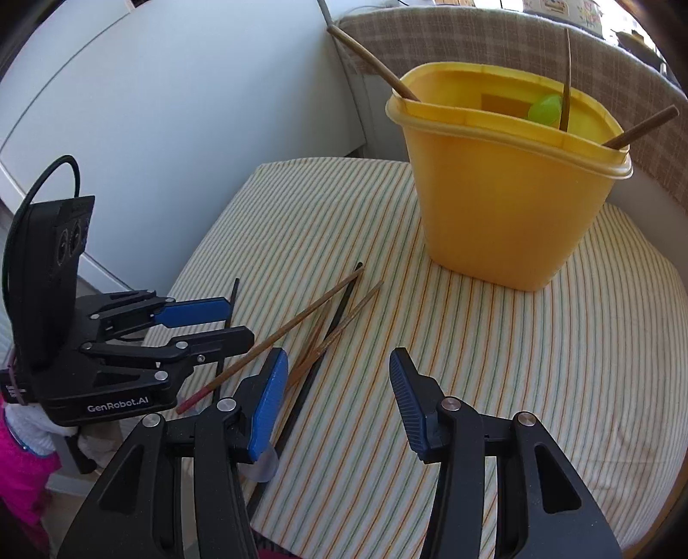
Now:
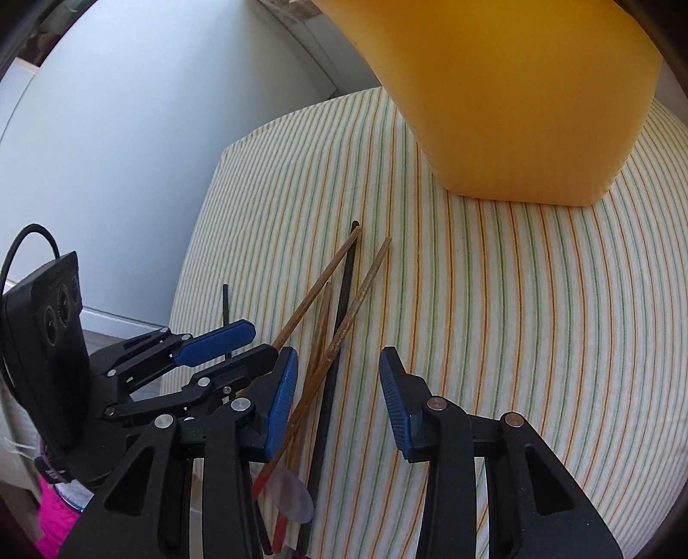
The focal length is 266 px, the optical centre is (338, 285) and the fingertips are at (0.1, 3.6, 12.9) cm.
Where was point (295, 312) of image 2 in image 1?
[296, 316]
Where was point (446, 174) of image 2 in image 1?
[434, 247]
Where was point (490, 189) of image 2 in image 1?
[462, 265]
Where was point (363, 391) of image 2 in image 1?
[337, 383]
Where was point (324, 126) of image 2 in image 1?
[355, 179]
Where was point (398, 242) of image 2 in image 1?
[388, 285]
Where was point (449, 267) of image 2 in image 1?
[419, 311]
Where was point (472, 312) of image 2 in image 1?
[426, 347]
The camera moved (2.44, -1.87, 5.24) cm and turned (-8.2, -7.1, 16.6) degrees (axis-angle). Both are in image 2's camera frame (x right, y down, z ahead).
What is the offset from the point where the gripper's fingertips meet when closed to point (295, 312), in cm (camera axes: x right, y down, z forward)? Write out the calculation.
In image 1: (296, 316)
Lens distortion: small
Corrected for the turn = (296, 316) rotated by (8.2, 7.1, -16.6) degrees = (334, 284)
Parallax in x = 334 - 295 = 39 px
Pixels from centre = 334 - 338 = -4 px
Depth = (focal length · move right - pixels from centre · move ahead) / parallax = (266 · 2.44 - (-4) · 5.24) / 39 = (649.04 - (-20.96)) / 39 = 670 / 39 = 17.2 cm
Right of the camera = (x - centre x) · depth / focal length = (295 - 338) · 17.2 / 266 = -2.8 cm
Down from the camera = (y - centre y) · depth / focal length = (312 - 285) · 17.2 / 266 = 1.7 cm
From the fingertips = (right, down, depth) - fingertips = (-2.8, 1.7, 17.2) - (0.1, 3.6, 12.9) = (-2.9, -1.9, 4.3) cm
Between the fingers? no
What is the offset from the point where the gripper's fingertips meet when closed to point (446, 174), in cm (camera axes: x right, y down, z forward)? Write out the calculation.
In image 1: (434, 247)
Lens distortion: too large to triangulate
Estimated depth ≈ 12.1 cm
Right of the camera ≈ 5.6 cm
Down from the camera ≈ -5.8 cm
From the fingertips = (right, down, depth) - fingertips = (5.6, -5.8, 12.1) - (0.1, 3.6, 12.9) = (5.5, -9.4, -0.8) cm
Between the fingers? no
